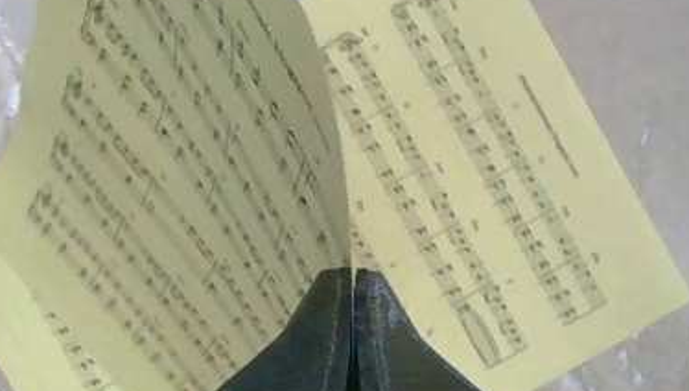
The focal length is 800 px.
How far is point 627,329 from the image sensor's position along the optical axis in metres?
0.369

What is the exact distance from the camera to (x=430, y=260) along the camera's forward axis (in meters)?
0.370

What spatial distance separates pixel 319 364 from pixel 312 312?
0.021 metres

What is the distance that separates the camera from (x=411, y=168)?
0.369 metres

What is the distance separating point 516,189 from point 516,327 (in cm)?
6.4

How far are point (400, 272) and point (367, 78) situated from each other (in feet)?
0.296

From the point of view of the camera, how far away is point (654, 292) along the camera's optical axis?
1.210ft

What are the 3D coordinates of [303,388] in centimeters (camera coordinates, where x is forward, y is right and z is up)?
(8.9, -0.5, -2.1)

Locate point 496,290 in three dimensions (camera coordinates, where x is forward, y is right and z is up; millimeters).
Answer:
(370, 70, -44)

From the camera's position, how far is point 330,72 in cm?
36.9

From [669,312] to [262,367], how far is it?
31.9 cm

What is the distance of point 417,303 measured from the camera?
0.370 m

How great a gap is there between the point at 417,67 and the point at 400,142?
36 millimetres

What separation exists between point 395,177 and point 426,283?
51 millimetres

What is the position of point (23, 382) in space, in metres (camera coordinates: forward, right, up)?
(0.373, -0.149, -0.086)

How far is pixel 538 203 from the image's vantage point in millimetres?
369

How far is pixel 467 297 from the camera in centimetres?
37.0

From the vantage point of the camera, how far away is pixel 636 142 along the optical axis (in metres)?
0.367
